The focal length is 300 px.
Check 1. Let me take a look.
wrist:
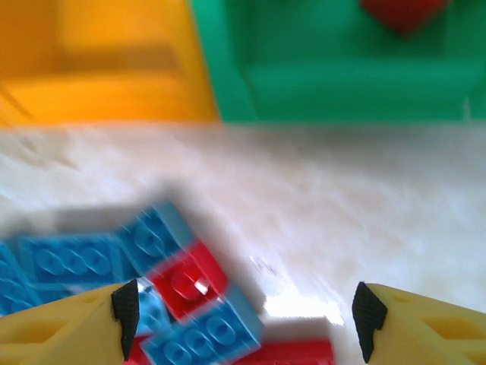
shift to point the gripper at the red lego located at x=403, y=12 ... 2.9 in to the right; 3.3 in up
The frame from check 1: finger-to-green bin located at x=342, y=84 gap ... 3.6 in
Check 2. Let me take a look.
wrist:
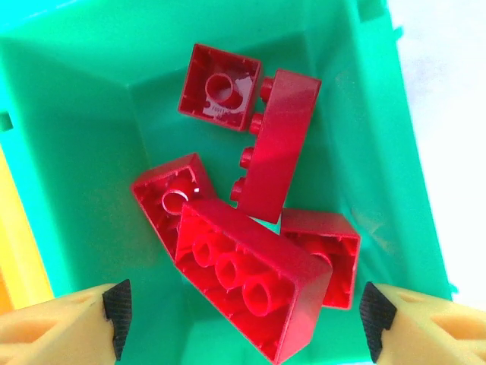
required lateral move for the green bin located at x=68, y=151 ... left
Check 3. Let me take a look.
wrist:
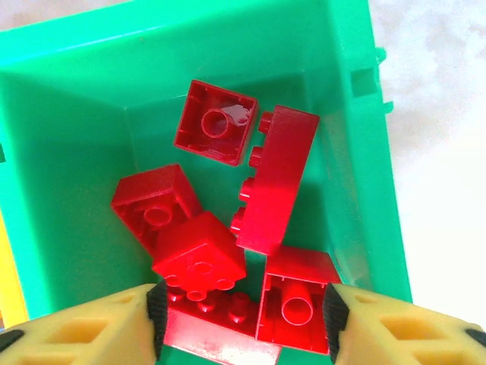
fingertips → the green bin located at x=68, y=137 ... 3.7 in
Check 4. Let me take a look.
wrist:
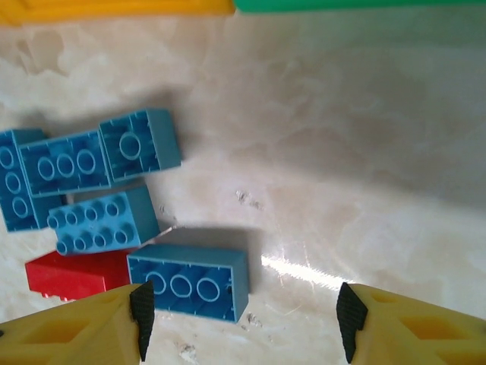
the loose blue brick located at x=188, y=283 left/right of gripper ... left
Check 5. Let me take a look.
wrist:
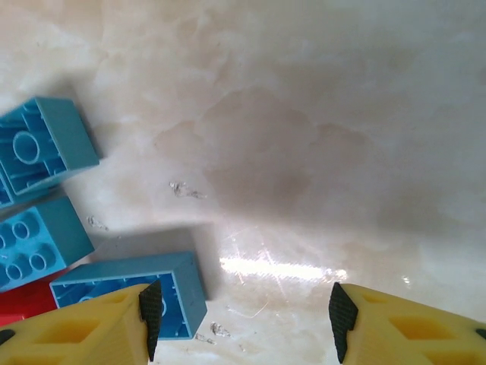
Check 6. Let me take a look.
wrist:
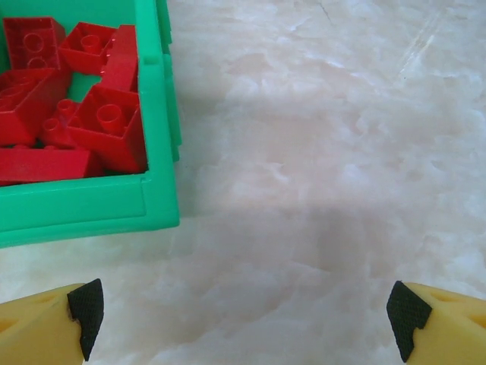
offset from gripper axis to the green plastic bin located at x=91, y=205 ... 2.7 in to the left; 0.2 in up
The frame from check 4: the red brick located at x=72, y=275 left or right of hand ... left
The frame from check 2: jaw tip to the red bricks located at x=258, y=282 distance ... 0.4 in
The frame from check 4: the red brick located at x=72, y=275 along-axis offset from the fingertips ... 2.5 in
